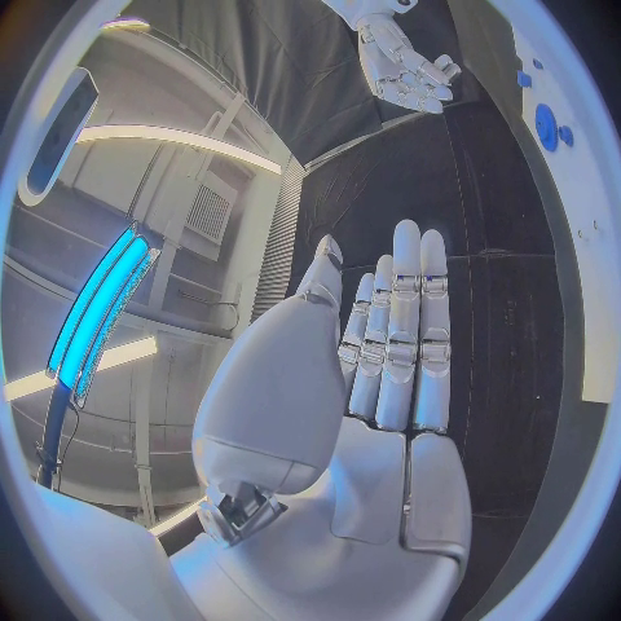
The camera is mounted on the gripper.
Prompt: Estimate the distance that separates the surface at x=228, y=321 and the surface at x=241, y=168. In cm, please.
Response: It's about 178.0 centimetres.

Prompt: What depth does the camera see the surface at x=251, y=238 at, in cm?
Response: Maybe 187.0 centimetres.

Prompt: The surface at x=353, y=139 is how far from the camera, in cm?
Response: Estimated at 100.4 centimetres.

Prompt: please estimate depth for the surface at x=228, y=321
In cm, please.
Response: Estimated at 183.2 centimetres.

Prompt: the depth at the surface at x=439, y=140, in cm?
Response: Somewhere near 61.3 centimetres.

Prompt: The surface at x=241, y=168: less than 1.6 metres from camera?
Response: No

